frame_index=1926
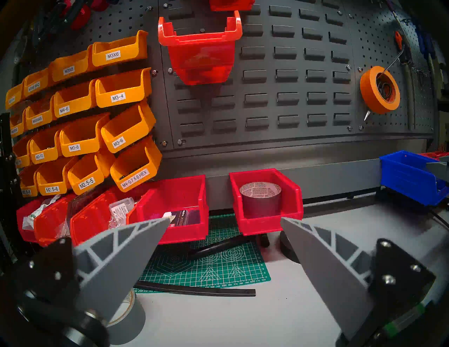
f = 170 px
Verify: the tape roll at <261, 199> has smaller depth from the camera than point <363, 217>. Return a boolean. true
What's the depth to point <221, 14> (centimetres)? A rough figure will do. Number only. 31
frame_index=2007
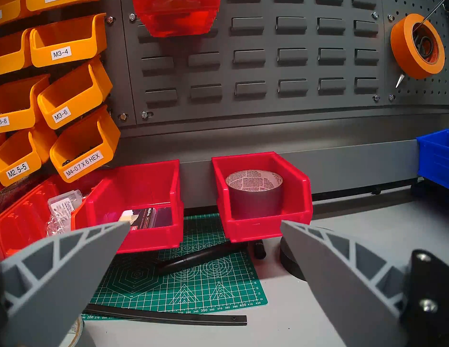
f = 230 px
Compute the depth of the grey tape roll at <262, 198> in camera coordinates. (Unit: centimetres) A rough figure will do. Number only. 30
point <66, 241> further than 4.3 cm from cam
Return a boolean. true
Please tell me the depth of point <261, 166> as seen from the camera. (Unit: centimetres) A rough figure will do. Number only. 38
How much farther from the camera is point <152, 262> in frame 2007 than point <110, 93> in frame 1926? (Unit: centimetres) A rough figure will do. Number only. 11
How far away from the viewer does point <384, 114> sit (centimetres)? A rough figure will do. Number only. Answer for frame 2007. 43
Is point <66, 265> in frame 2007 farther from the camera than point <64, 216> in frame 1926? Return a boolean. false
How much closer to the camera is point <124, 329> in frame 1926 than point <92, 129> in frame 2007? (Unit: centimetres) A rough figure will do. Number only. 16
